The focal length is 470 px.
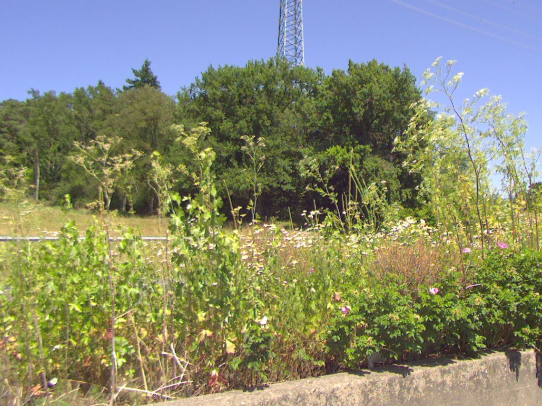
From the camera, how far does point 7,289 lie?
2.77m

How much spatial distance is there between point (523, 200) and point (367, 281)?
144 centimetres

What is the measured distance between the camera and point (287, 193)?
57.7m

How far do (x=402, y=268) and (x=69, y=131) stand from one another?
82.3 m

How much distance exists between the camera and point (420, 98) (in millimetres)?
3285

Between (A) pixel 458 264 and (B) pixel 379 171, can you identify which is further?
(B) pixel 379 171

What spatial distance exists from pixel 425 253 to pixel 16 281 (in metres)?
2.39

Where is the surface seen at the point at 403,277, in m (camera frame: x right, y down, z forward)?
(0.75, 0.41, 2.62)

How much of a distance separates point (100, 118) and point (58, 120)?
23.5 m

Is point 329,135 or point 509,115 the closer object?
point 509,115

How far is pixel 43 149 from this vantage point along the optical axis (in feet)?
268

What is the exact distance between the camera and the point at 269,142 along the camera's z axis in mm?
46015

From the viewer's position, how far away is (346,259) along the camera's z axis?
2.83m

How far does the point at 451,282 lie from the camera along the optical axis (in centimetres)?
263

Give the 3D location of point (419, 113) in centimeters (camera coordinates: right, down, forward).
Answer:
(80, -46, 253)

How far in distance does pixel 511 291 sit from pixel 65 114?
291ft

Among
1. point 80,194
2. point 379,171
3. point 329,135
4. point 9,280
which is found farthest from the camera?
point 80,194

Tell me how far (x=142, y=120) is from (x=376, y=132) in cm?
2914

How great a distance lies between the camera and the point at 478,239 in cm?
335

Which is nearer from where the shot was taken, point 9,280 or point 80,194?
point 9,280

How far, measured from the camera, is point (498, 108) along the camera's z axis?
313 centimetres

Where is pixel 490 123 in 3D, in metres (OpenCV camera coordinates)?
(1.51, -0.52, 3.18)

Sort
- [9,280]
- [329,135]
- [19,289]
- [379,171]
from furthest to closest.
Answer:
[329,135]
[379,171]
[19,289]
[9,280]
